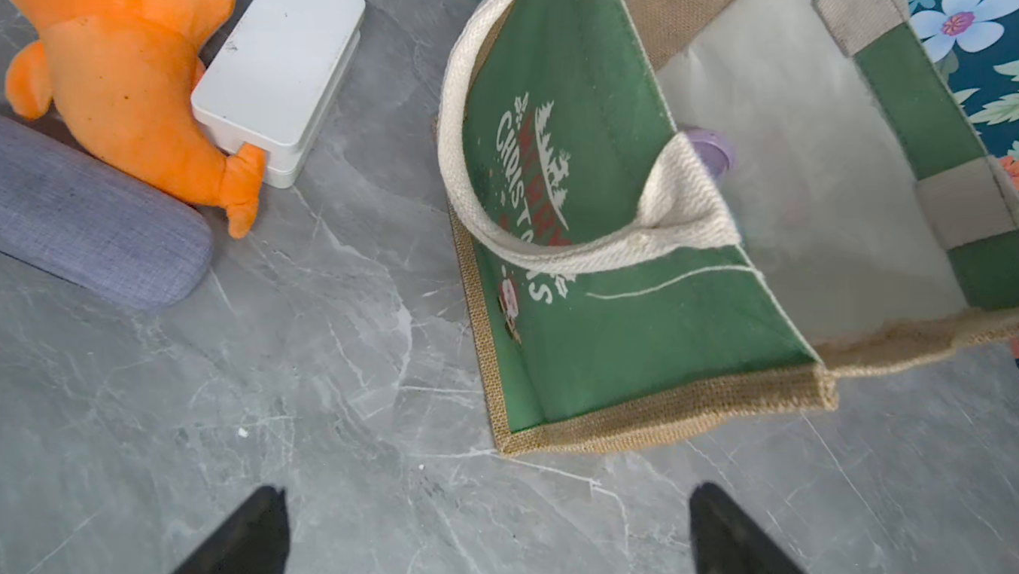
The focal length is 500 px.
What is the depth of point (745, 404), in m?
0.18
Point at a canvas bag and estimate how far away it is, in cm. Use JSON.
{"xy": [675, 303], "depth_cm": 19.5}
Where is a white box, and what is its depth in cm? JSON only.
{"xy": [263, 96], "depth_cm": 32.0}
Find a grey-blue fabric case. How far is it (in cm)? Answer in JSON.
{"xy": [28, 196], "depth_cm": 26.4}
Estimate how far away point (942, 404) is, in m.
0.53
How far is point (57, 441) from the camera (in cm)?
26.0
